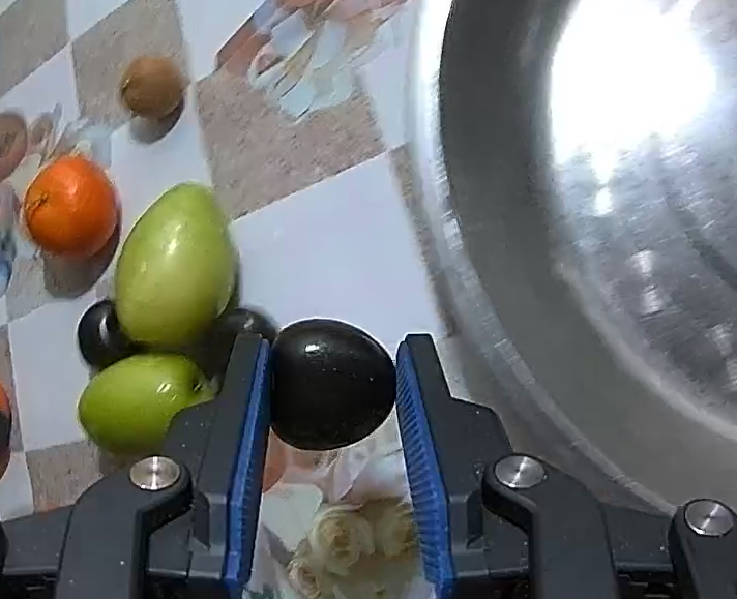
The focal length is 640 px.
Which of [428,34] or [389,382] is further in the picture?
[428,34]

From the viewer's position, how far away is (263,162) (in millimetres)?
214

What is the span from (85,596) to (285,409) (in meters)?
0.066

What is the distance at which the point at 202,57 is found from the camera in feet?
0.755

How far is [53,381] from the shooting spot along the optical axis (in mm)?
249

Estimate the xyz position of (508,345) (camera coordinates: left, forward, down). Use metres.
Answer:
(-0.032, 0.144, 0.011)

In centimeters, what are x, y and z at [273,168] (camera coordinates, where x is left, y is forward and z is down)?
(3.2, 21.2, -4.5)

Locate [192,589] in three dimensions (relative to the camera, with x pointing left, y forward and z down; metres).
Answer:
(0.021, 0.071, 0.037)

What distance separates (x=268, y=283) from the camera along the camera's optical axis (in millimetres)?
209

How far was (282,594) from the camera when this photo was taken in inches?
7.71

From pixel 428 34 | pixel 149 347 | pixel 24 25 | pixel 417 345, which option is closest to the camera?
pixel 417 345

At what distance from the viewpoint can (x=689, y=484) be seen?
0.433 ft

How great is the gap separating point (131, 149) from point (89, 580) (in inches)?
8.35

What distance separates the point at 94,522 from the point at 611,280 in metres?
0.140

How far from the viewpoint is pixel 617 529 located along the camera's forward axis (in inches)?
3.14

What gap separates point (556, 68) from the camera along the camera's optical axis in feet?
0.563

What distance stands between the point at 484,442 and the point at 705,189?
0.108 m

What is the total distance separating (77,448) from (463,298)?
18.0 cm

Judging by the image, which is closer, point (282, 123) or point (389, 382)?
point (389, 382)

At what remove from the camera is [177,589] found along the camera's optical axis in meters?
0.071

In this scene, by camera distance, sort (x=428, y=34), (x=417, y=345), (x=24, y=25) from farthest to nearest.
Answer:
(x=24, y=25) > (x=428, y=34) > (x=417, y=345)

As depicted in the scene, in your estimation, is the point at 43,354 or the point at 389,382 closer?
the point at 389,382

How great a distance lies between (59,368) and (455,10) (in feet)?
0.692
